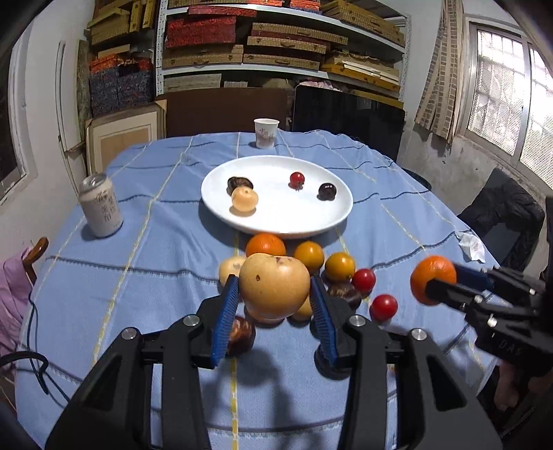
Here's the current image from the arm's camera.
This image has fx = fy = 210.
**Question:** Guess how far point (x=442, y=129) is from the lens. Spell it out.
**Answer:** One hundred one centimetres.

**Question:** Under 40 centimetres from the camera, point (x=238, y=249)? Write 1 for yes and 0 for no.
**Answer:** 1

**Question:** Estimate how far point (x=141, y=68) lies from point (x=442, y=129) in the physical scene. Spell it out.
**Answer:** Two hundred eighteen centimetres.

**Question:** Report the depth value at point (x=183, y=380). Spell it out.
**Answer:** Four centimetres.

